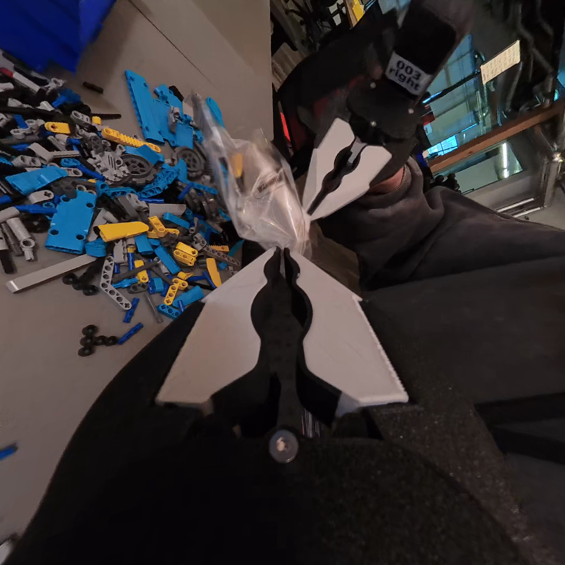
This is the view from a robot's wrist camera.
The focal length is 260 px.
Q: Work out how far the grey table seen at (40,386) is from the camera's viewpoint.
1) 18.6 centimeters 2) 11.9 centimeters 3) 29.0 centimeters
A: 1
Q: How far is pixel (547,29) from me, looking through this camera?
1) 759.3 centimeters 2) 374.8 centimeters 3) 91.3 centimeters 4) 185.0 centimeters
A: 2
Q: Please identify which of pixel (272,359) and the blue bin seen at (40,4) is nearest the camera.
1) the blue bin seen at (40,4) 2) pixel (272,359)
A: 1
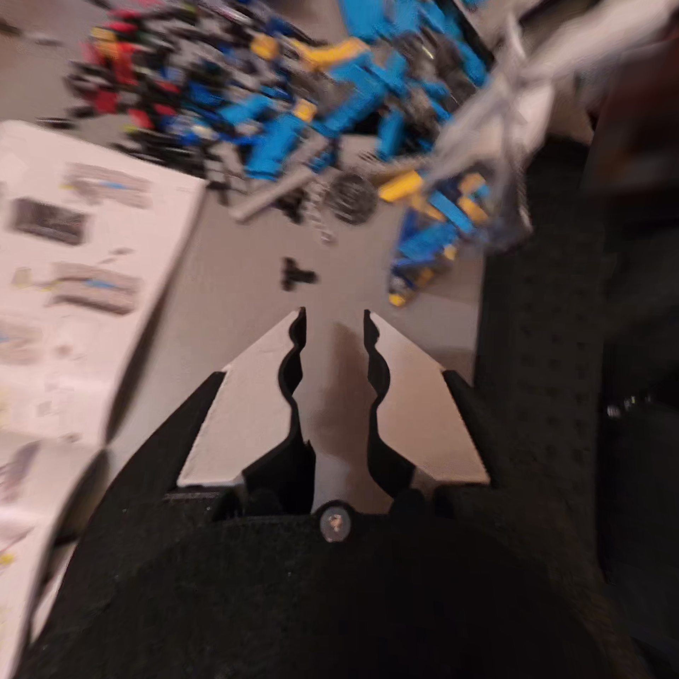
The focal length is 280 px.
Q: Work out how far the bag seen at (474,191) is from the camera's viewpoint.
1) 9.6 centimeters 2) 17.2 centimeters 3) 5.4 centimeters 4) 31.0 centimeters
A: 2
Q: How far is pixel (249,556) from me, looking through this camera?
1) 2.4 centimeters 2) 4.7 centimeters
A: 2
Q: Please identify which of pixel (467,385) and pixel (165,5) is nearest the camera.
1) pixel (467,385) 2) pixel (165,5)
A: 1
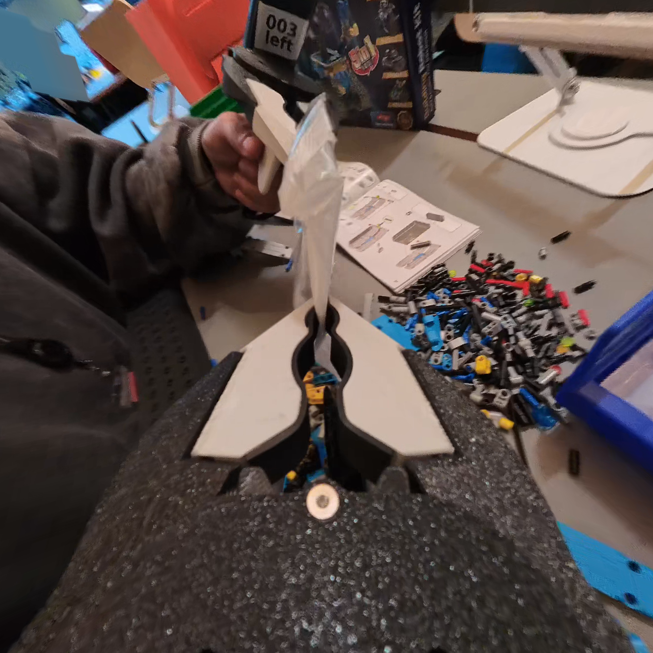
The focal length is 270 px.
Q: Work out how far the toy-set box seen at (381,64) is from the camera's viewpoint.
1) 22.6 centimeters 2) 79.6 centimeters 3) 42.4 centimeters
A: 3
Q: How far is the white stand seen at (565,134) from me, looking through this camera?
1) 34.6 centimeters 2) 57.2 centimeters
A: 1
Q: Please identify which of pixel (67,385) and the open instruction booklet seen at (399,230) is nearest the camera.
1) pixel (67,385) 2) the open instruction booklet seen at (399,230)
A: 1
